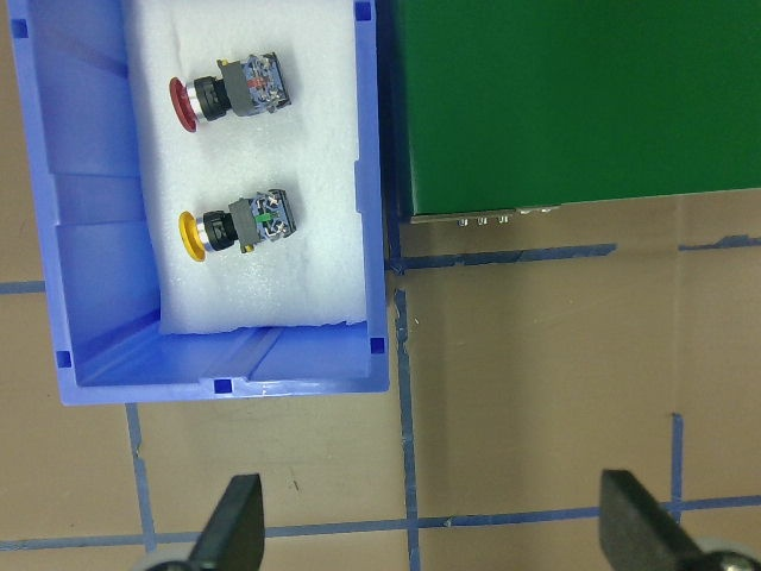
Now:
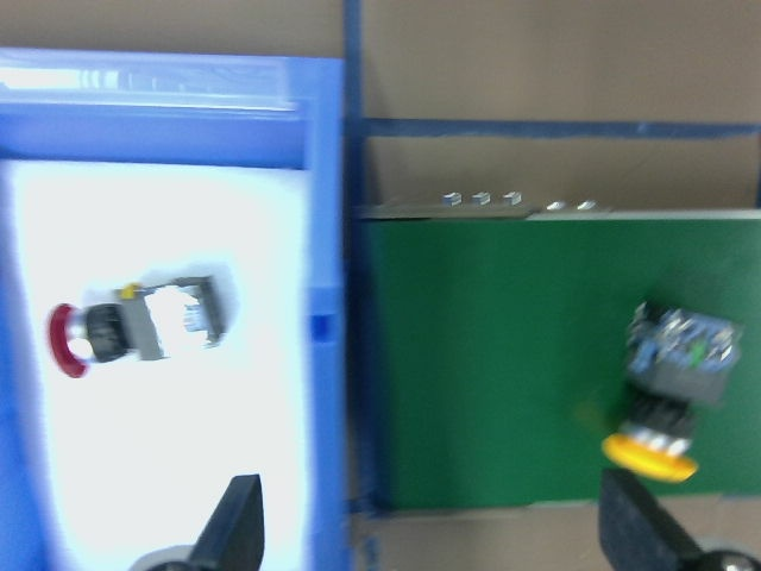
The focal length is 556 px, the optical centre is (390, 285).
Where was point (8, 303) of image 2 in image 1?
[134, 89]
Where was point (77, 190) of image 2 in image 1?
out of view
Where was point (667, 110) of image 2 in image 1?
out of view
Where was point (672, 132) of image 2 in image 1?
out of view
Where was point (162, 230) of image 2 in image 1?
[246, 21]
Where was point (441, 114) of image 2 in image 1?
out of view
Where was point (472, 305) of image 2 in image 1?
[482, 45]
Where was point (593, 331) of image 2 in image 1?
[577, 61]
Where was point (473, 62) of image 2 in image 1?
out of view
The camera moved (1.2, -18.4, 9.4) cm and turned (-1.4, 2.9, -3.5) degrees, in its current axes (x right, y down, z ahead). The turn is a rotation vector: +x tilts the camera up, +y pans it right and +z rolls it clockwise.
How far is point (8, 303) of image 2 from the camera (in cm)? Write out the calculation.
In image 1: (134, 89)
Lens distortion: small
Without the rotation = (134, 89) rotated by (1.4, -2.9, 3.5) degrees = (110, 52)
Shift in y = 52 - 303 = -251 px
Pixels from centre = 52 - 285 = -233 px
Depth = (focal length · move down - pixels from centre · move ahead) / shift = (556 · (-18.4) - (-233) · 9.4) / (-251) = (-10230.4 - (-2190.2)) / (-251) = -8040.2 / (-251) = 32.0 cm
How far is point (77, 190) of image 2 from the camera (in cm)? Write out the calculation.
In image 1: out of view, so can't triangulate
Depth ≈ 30.6 cm
